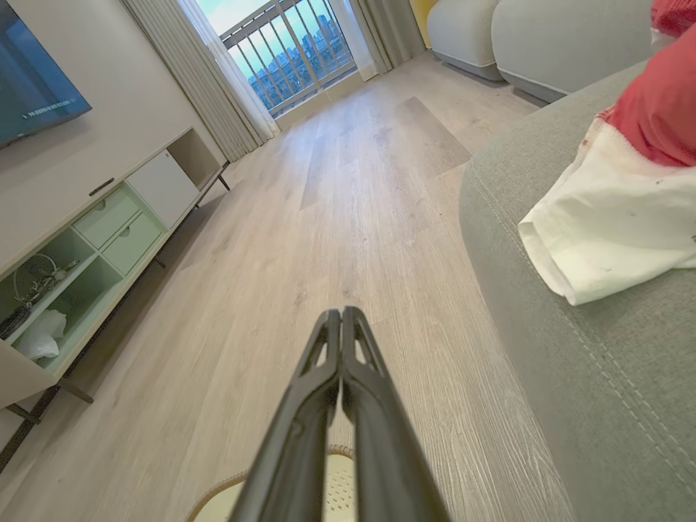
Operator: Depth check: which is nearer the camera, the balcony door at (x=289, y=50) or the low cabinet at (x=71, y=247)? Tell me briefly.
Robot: The low cabinet is closer to the camera.
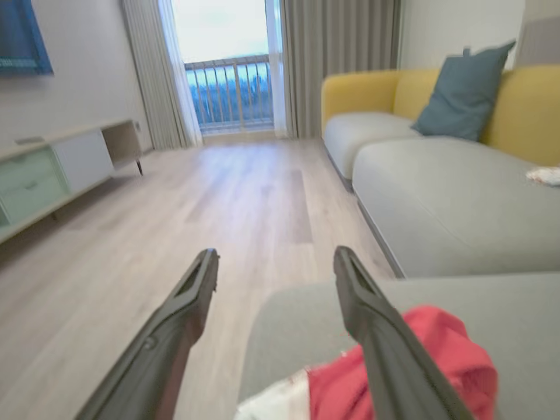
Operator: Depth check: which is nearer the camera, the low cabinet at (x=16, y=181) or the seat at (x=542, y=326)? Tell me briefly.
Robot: The seat is closer to the camera.
